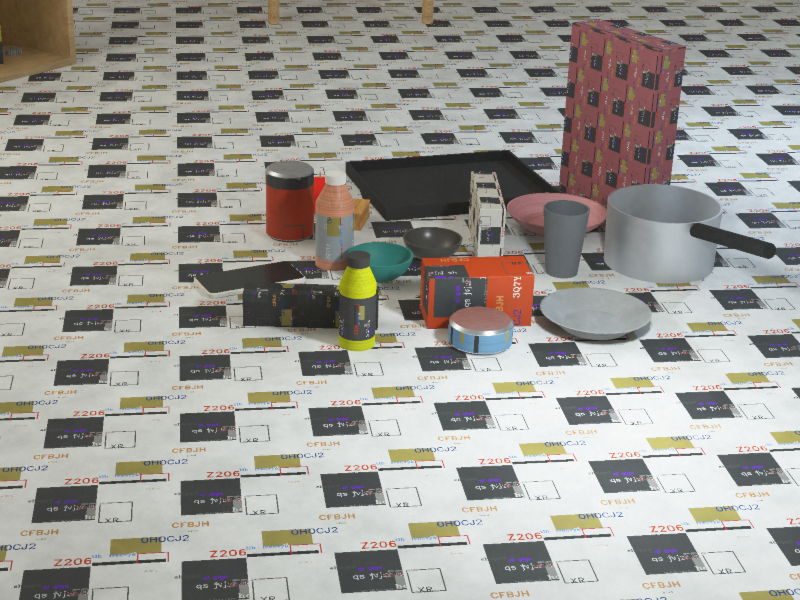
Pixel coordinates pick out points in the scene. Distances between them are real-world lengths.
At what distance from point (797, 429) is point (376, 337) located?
0.551 metres

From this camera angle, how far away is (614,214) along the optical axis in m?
2.104

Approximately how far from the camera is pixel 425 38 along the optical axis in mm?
3397

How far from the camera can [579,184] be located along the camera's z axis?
2356 millimetres

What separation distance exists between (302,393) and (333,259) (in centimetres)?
38.6

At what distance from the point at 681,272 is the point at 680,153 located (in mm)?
623

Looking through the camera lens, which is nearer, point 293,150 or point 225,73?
point 293,150

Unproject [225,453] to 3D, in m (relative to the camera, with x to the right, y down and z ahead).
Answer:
(-0.197, 0.173, 1.611)

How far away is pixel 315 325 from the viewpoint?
6.285ft

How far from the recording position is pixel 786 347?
6.262 feet

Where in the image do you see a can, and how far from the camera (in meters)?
(480, 331), 1.843 meters

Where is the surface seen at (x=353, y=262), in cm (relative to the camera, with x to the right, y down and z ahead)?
(-5.9, -4.8, 181.7)

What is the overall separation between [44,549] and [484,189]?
0.984 meters

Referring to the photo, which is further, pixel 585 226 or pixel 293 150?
pixel 293 150

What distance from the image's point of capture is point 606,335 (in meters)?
1.886

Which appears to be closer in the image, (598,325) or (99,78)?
(598,325)

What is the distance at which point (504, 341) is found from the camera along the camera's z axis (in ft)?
6.095

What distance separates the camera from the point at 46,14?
3076 millimetres
